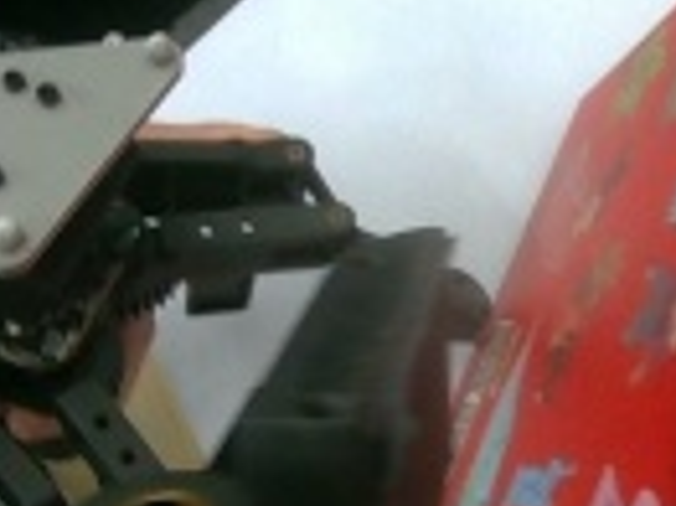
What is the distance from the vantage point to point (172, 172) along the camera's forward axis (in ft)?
0.98

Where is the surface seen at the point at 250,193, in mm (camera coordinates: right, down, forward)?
(-21, -16, 305)

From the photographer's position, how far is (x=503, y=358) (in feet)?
0.95

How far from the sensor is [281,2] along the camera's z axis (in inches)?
17.99

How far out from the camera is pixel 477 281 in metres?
0.34

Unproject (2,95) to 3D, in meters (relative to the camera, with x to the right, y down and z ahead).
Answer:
(-0.063, -0.031, 0.235)

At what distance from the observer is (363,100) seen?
0.41 meters

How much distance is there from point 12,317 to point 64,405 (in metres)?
0.02

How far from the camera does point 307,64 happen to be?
17.00 inches

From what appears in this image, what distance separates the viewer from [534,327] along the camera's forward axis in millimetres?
269

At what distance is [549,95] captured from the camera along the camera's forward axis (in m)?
0.36

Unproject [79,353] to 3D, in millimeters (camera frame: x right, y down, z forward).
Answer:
(-56, 23, 271)

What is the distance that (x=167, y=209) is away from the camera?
300 millimetres
